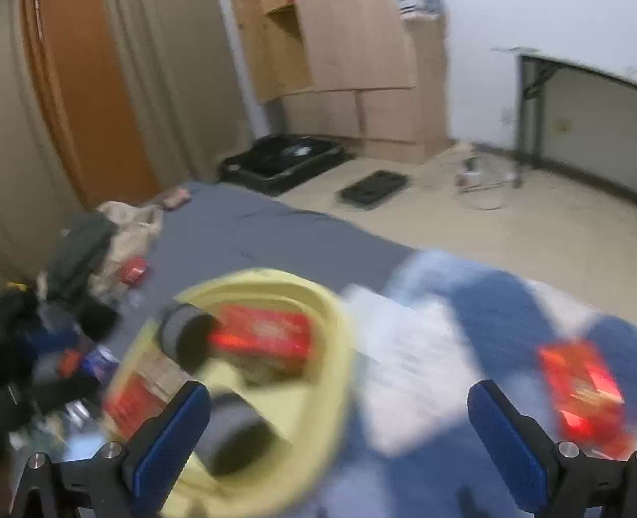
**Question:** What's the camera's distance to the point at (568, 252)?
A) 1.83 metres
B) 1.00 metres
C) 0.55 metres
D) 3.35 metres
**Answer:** B)

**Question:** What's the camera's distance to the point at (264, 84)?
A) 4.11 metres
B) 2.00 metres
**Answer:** B)

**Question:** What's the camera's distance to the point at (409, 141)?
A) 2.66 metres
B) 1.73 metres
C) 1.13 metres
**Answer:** B)

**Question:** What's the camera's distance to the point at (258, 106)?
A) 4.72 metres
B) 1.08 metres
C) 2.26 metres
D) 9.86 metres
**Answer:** C)

